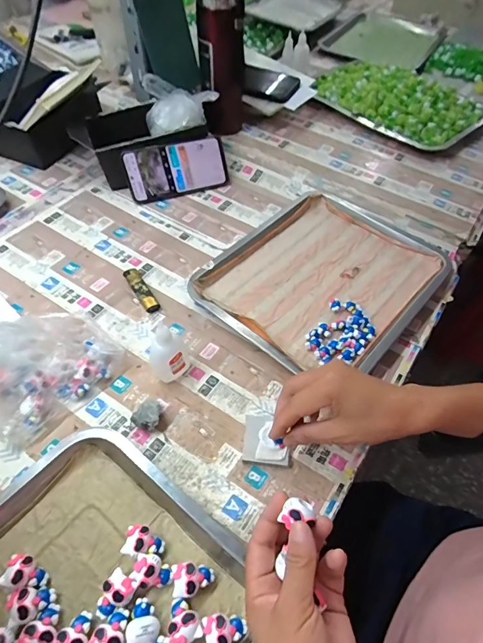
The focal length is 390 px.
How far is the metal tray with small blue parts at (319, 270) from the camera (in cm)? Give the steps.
Opposite edges: (222, 251), (371, 369)
True size parallel to the image plane ≈ 27.5 cm
Apparent size = √((371 - 222)² + (369 - 251)²) = 190 px
Depth = focal length · true size / apparent size = 390 · 27.5 / 190 = 56.4 cm
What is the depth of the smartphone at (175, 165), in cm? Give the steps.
Opposite edges: (127, 179), (225, 157)
True size parallel to the image plane ≈ 16.9 cm
Apparent size = √((225 - 127)² + (179 - 157)²) = 100 px
Depth = focal length · true size / apparent size = 390 · 16.9 / 100 = 65.9 cm
